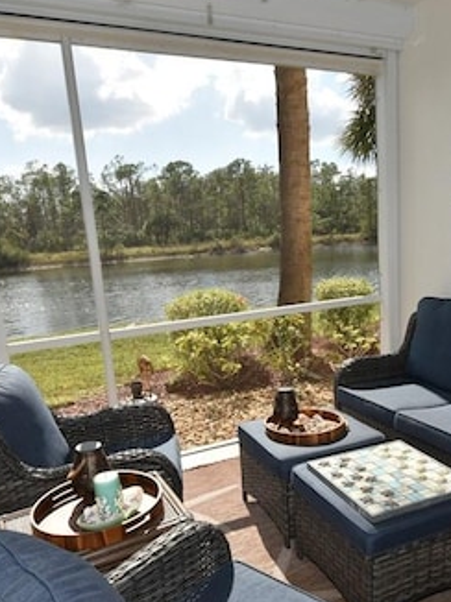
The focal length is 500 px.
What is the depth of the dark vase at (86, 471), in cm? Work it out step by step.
Edges: (89, 440), (89, 502)
True span ~ 21.9 cm
Span in pixels = 502 - 440 = 62 px
Depth = focal length * true span / span in pixels = 500 * 21.9 / 62 = 176.6 cm
